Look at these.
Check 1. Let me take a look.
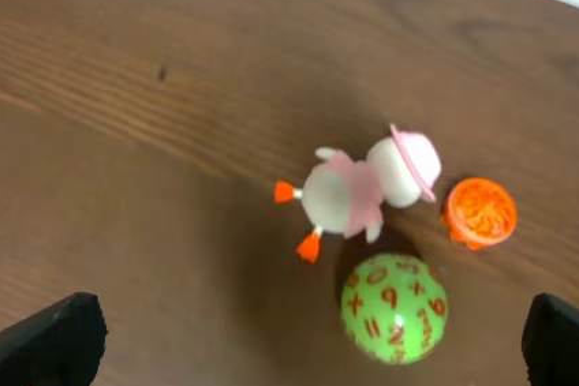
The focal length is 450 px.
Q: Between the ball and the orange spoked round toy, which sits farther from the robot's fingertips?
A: The orange spoked round toy
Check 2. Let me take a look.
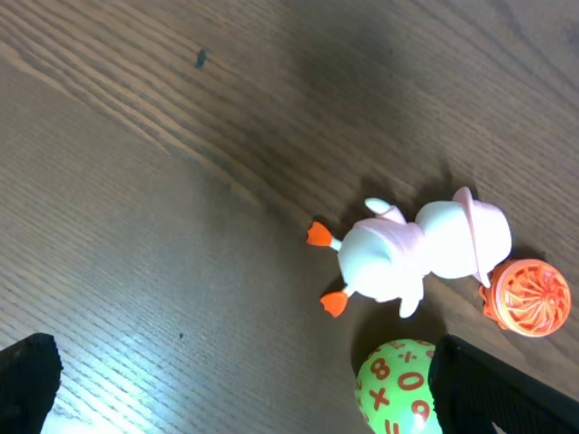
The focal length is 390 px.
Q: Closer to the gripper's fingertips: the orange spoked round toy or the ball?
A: The ball
